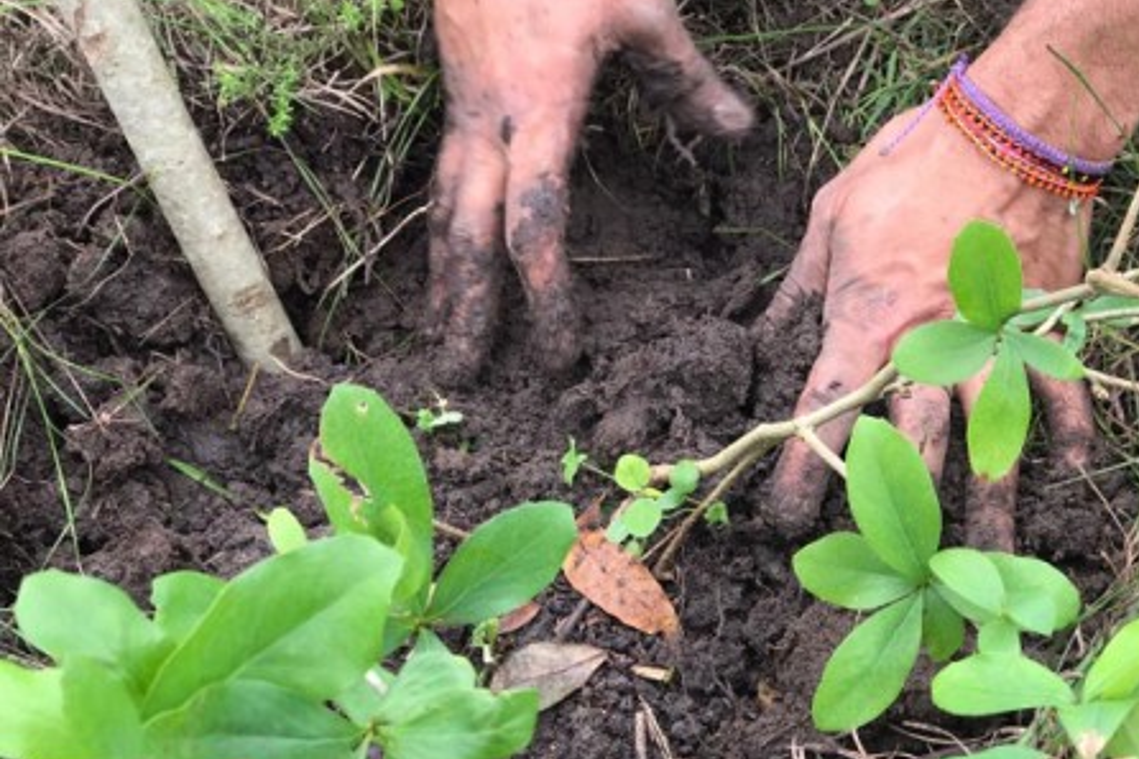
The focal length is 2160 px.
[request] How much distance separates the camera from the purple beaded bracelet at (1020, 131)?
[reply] 76.8 centimeters from the camera.
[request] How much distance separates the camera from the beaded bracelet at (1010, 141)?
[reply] 77.0 centimeters from the camera.
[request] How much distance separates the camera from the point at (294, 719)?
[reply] 49.9 centimeters from the camera.
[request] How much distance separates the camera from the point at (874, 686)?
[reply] 59.2 centimeters from the camera.
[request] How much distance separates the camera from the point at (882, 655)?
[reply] 59.5 centimeters from the camera.
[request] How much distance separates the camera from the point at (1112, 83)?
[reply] 77.2 centimeters from the camera.
